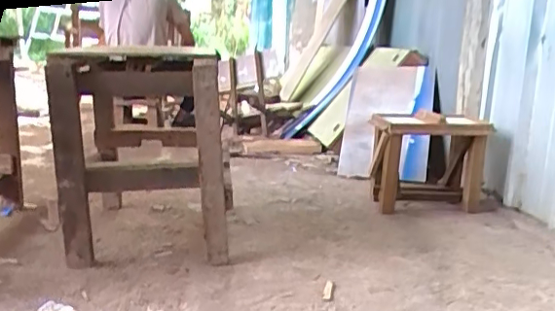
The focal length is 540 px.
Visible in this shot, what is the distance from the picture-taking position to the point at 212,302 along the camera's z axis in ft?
3.769

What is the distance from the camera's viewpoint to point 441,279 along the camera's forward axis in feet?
4.348

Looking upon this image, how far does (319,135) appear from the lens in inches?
110.03

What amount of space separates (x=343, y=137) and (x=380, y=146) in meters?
0.661

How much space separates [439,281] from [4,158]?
4.449 ft

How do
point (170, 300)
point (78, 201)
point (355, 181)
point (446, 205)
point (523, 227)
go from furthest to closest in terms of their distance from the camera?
point (355, 181) > point (446, 205) > point (523, 227) > point (78, 201) > point (170, 300)

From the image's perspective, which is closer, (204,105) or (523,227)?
(204,105)

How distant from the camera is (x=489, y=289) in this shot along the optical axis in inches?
49.53

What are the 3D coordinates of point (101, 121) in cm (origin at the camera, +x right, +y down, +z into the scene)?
(-55.4, -10.6, 170.5)

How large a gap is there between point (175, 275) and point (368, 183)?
0.994 metres

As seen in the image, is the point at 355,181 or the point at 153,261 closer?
the point at 153,261

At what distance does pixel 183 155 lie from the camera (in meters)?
2.167

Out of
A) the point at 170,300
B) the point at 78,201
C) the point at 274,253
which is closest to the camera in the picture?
the point at 170,300

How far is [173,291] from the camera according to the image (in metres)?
1.228

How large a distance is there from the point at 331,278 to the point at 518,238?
2.354 ft

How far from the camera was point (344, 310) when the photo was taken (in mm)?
1157

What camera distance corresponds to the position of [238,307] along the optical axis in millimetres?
1148

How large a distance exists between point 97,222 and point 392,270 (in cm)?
92.8

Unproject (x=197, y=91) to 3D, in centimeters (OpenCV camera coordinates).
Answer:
(-19.8, -15.7, 133.3)

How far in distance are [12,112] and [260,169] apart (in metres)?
1.201

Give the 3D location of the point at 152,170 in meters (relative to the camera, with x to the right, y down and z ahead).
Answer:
(-0.304, 0.037, 1.315)

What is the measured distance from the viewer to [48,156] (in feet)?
8.266
